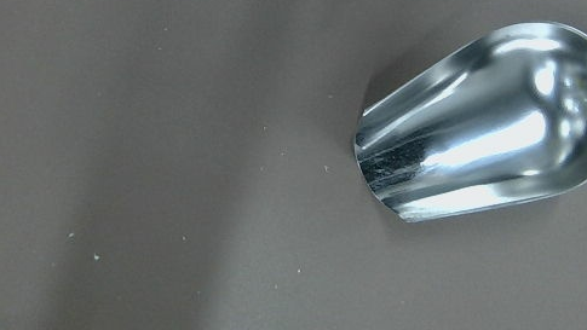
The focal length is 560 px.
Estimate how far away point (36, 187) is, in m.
0.327
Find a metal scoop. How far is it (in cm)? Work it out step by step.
Location: (513, 119)
Edge pixels: (521, 23), (556, 194)
Size in the image = √((556 − 521)² + (194 − 23)²) = 175 px
Actual size ≈ 9.9 cm
Depth = focal length × actual size / size in the image = 560 × 9.9 / 175 = 31.7 cm
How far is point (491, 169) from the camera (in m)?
0.323
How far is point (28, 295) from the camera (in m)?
0.326
